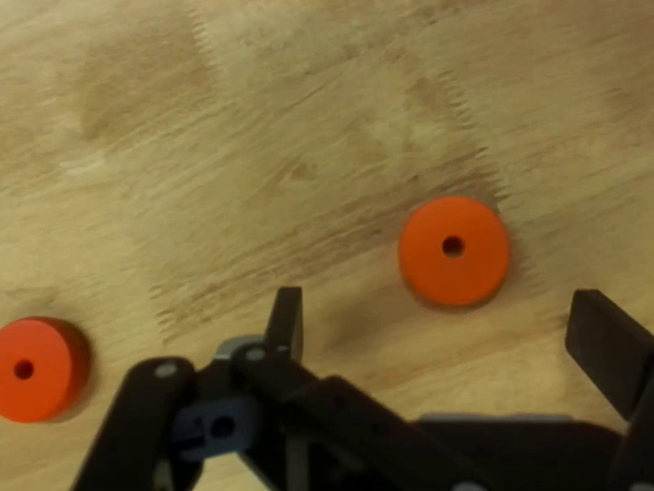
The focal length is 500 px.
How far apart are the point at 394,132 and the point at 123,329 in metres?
0.124

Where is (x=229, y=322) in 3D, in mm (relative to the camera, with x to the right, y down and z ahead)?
(-35, 28, 182)

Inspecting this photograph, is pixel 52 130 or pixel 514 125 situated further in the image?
pixel 52 130

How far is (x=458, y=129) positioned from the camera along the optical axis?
0.182m

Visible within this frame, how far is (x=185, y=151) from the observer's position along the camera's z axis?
0.194 meters

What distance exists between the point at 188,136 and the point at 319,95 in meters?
0.053

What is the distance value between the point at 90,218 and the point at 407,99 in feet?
0.423

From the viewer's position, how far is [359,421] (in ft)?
0.283

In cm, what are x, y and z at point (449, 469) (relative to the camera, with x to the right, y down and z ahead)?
(1.8, 3.3, 7.2)

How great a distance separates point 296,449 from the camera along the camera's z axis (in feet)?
0.314

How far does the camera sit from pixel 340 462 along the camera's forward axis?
83mm

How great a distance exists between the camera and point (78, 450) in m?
0.182

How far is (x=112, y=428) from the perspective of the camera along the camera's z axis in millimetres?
91

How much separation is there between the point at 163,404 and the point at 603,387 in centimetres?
11.6

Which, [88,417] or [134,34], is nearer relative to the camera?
[88,417]

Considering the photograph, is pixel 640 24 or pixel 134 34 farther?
pixel 134 34

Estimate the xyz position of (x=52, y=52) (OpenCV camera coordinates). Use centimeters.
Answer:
(-11.1, -7.8, 20.7)

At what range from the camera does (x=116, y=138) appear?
0.198 m

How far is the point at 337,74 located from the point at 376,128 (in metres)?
0.026

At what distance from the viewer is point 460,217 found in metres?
0.167

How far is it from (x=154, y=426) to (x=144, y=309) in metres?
0.103
